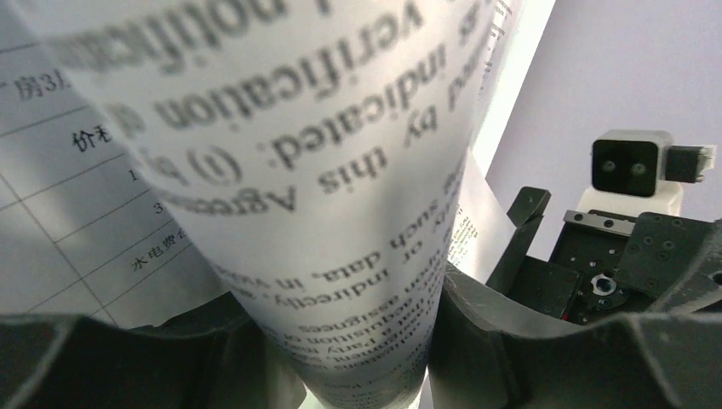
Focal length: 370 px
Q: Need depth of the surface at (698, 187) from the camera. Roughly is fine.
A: 39 cm
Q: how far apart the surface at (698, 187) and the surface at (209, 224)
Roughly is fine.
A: 52 cm
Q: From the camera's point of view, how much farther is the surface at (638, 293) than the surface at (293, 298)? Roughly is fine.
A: 16 cm
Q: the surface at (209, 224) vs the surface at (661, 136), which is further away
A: the surface at (661, 136)
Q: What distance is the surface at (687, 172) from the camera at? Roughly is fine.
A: 23 cm
